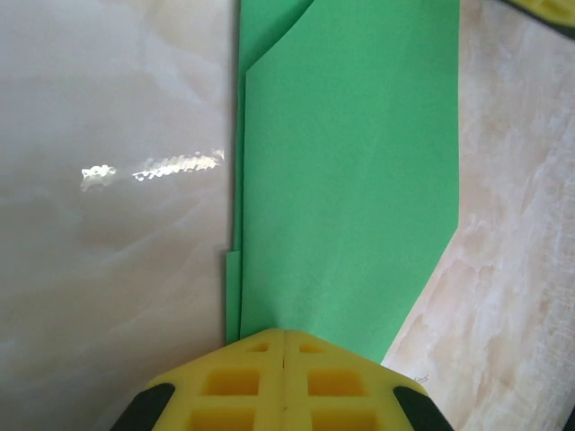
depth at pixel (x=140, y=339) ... 0.072 metres
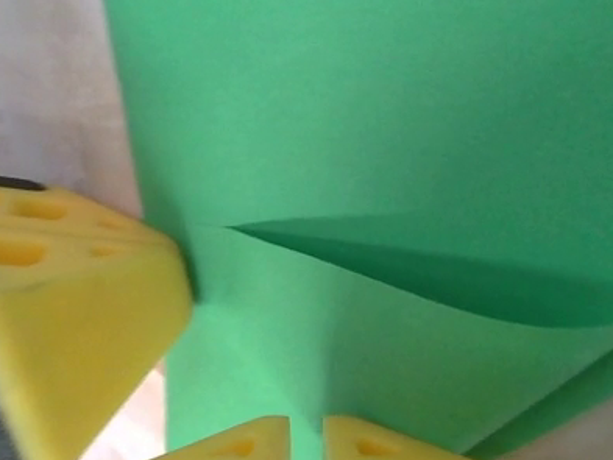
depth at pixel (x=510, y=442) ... 0.080 metres
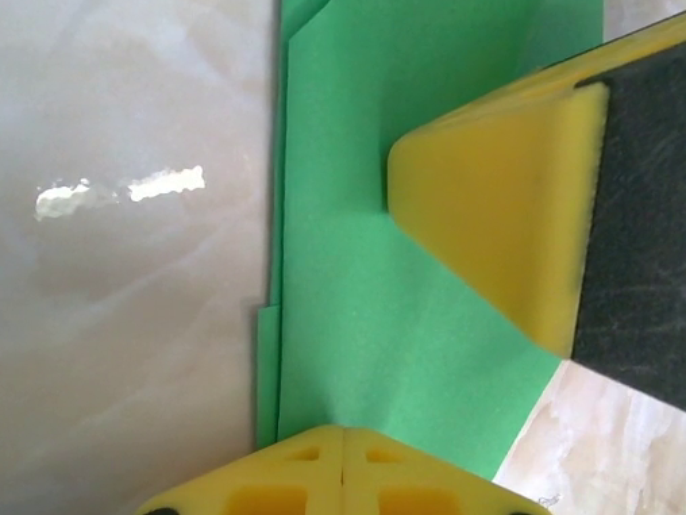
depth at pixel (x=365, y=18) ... 0.084 metres
